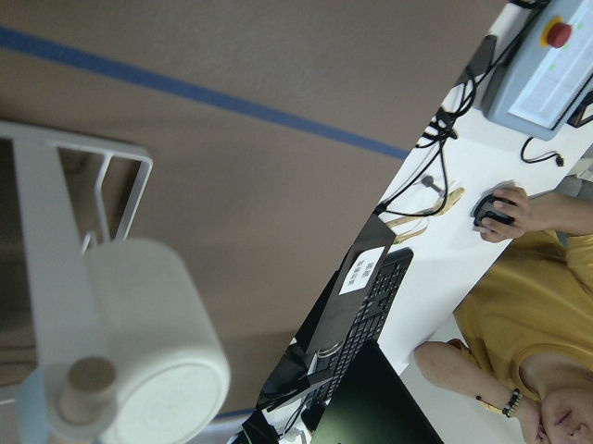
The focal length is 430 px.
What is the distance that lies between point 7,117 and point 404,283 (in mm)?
754

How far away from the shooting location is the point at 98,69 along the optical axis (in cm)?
23.2

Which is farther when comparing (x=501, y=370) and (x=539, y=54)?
(x=501, y=370)

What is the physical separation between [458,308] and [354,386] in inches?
28.87

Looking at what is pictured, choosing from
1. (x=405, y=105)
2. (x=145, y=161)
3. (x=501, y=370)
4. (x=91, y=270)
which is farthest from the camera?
(x=501, y=370)

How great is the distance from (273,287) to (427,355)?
32.62 inches

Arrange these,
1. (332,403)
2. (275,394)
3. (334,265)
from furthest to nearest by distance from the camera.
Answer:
(275,394) → (332,403) → (334,265)

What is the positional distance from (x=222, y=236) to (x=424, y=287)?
2.188ft

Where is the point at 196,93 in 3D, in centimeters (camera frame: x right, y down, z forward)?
(-6.3, -8.0, 26.9)

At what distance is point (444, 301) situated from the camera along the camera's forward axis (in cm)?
103.5

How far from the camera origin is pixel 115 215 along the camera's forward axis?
0.289 m

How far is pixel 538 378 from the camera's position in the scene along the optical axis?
3.397ft

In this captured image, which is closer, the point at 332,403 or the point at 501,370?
the point at 332,403

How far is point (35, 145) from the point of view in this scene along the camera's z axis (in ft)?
0.737

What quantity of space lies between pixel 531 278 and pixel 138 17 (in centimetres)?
114.7

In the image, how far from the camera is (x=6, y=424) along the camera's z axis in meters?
0.368

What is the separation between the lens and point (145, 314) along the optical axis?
0.592 feet

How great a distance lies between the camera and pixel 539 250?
1.178 metres

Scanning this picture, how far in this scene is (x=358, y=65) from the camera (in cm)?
31.9

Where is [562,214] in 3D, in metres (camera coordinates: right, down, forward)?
(0.568, -0.014, 0.916)

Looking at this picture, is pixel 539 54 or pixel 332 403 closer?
pixel 539 54

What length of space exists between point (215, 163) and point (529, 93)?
0.497 metres

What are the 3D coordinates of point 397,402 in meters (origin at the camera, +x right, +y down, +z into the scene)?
(0.127, 0.231, 0.541)
